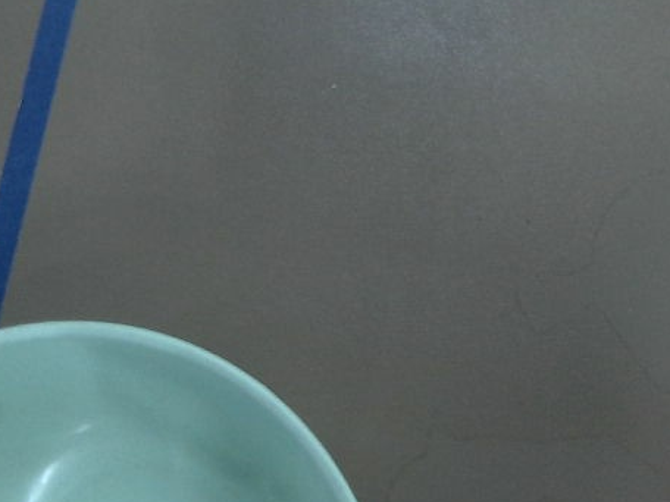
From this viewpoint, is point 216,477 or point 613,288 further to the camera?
point 613,288

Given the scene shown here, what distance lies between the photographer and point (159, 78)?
0.209 meters

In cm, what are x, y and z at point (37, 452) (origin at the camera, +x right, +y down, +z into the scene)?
(-7.9, 5.4, 17.6)

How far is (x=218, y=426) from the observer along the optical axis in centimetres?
17.9

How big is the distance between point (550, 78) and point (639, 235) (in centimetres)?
5.5

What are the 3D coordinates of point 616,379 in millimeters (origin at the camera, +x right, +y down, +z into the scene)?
(82, 38, 201)

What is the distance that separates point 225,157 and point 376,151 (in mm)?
46

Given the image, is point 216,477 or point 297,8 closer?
point 216,477

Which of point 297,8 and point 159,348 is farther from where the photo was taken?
point 297,8

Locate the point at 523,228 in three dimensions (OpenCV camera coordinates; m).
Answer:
(0.056, -0.007, 0.205)

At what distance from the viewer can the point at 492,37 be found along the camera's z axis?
0.694 ft

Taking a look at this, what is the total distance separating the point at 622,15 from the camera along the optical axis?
21.3 centimetres

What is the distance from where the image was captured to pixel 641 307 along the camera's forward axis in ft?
0.667

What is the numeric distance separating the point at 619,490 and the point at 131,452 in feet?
0.456

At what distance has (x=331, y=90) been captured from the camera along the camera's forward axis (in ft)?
0.686

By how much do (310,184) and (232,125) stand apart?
30mm

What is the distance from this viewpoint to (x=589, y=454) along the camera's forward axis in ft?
0.651

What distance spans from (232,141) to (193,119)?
14 mm

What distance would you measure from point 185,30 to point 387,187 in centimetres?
8.0

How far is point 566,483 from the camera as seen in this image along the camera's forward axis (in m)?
0.198

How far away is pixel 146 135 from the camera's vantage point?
207mm
